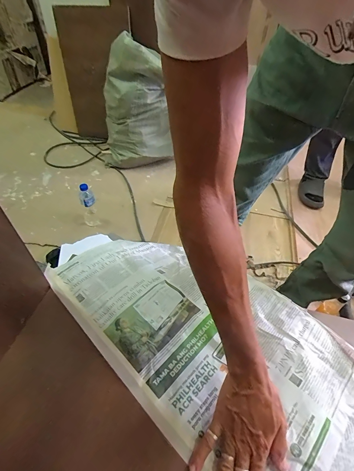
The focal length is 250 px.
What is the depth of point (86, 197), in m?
1.004
